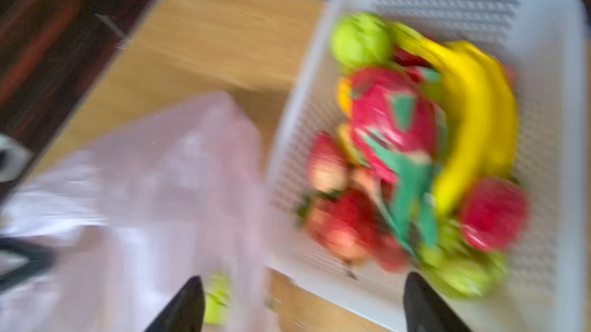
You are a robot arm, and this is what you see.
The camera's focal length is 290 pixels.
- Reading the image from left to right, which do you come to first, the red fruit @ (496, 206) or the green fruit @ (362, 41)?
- the green fruit
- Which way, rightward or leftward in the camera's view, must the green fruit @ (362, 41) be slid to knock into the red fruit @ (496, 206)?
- rightward
